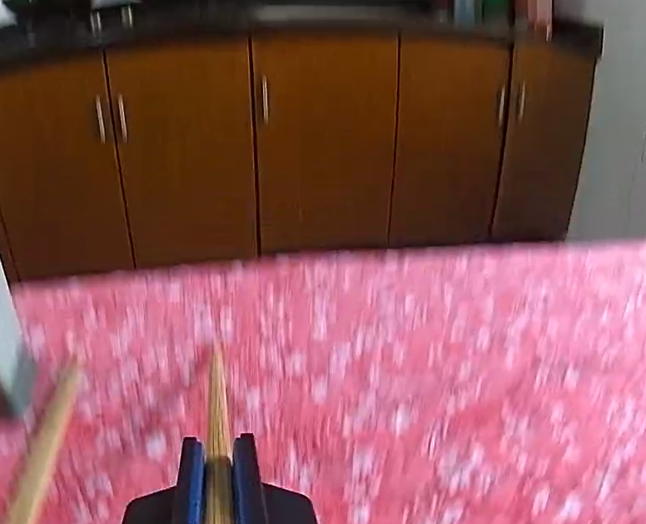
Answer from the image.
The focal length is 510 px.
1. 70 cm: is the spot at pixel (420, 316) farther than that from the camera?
no
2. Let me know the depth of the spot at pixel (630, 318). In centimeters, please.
About 36.5 cm from the camera.
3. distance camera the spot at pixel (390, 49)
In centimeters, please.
The spot at pixel (390, 49) sits about 131.9 cm away.
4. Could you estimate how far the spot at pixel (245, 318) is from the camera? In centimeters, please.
That's 33.3 cm.
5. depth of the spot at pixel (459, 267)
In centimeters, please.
About 41.2 cm from the camera.
